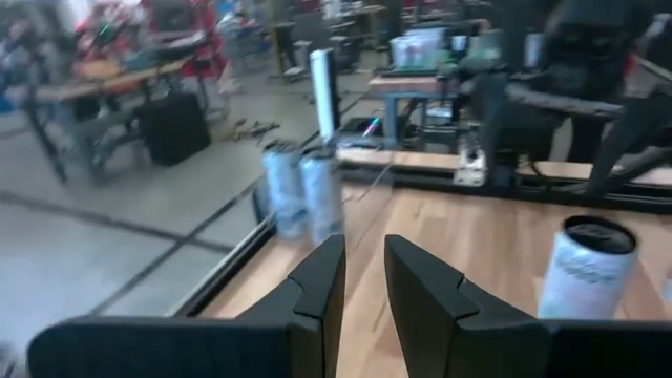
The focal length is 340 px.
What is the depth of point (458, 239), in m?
0.539
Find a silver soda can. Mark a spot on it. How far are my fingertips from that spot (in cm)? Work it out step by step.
Where the fingertips would meet: pixel (369, 251), depth ≈ 11.0 cm
Silver soda can: pixel (320, 174), depth ≈ 48.4 cm
Ahead = object depth − fingertip depth = 48.4 − 11.0 = 37.4 cm
Right of the fingertips ≈ -3.5 cm
Down from the fingertips ≈ -4.3 cm
Total distance = √(ahead² + right² + down²) = √(37.4² + (-3.5)² + (-4.3)²) = 37.8 cm
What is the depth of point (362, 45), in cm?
463.3
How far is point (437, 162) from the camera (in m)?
0.786
